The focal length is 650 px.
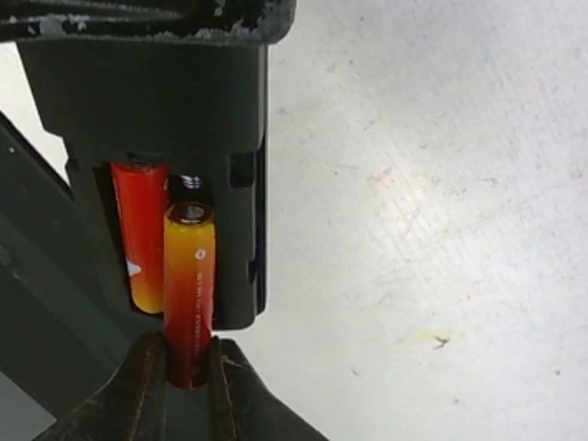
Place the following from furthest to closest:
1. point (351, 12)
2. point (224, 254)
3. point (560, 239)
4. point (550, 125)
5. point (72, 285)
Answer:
point (72, 285)
point (560, 239)
point (550, 125)
point (351, 12)
point (224, 254)

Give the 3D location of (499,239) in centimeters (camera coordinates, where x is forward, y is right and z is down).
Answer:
(30.6, 9.0, 0.9)

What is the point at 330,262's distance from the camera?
12.58 inches

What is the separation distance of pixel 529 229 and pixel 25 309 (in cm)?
26.2

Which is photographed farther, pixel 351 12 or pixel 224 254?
pixel 351 12

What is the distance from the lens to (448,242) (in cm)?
30.9

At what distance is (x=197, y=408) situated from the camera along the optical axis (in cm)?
39.0

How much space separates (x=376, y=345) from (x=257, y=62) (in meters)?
0.27

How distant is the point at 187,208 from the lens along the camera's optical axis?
0.12 meters

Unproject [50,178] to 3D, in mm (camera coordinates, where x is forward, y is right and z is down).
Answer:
(304, -117, -21)

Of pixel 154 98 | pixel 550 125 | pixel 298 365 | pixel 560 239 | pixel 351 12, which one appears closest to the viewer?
pixel 154 98

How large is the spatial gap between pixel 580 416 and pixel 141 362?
0.32 metres

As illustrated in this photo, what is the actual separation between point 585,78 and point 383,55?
2.93 inches

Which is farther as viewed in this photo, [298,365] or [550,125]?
[298,365]

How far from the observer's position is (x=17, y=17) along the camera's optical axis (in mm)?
79

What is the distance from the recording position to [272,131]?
0.28m

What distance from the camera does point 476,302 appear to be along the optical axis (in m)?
0.33

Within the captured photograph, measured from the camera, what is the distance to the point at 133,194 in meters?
0.12

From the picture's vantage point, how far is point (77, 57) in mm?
96

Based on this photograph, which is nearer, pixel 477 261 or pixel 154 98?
pixel 154 98

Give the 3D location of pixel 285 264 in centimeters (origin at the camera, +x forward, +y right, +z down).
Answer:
(32.2, -0.5, 2.2)

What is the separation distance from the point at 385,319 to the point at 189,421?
0.15 meters
